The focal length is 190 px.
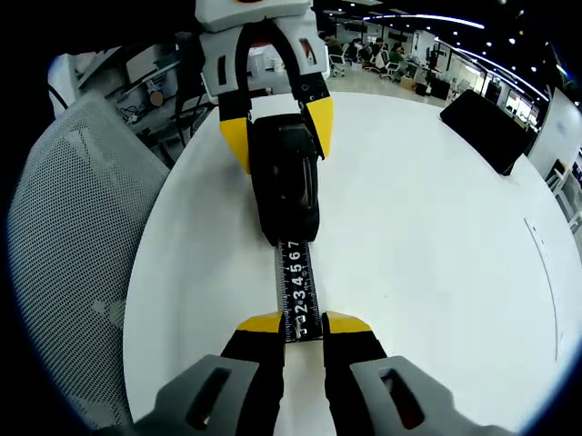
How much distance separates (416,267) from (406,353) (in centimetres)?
7.3

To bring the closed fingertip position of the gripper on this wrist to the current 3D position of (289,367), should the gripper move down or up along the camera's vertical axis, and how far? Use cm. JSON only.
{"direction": "down", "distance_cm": 3.5}

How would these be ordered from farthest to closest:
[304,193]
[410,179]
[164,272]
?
1. [410,179]
2. [164,272]
3. [304,193]

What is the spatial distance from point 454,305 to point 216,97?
0.843 ft

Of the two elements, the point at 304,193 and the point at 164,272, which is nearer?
the point at 304,193

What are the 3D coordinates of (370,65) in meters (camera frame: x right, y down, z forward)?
(1.863, -4.048, 3.438)

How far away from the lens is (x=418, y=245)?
5.98 inches

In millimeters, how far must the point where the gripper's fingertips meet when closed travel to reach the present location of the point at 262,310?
30

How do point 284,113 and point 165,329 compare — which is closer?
point 165,329

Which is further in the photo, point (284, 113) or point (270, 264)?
point (284, 113)

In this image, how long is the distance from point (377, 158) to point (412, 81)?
4590 mm

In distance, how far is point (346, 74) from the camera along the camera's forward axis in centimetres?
332.7

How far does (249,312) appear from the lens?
0.128m

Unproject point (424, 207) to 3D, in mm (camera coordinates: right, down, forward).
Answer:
(138, -17, 178)

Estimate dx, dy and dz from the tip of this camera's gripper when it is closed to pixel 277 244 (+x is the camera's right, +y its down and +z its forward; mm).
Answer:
(-20, -45, 25)

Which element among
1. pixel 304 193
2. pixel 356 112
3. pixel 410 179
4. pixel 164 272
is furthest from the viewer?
pixel 356 112

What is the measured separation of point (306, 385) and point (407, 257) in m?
0.129

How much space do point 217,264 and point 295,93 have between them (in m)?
0.151

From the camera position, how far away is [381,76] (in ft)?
11.461

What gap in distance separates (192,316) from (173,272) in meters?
0.048

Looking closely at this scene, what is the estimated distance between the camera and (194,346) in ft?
0.358

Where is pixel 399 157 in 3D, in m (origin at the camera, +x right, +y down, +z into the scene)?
(0.141, -0.092, 0.230)

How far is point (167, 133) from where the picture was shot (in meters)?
1.052

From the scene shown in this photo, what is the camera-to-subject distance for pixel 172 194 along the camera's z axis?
0.206m

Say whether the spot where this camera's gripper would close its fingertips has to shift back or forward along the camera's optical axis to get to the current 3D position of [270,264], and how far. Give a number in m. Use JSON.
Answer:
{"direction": "forward", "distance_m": 0.024}

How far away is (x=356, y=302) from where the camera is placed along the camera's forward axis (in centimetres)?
12.8

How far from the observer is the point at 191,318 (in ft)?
0.402
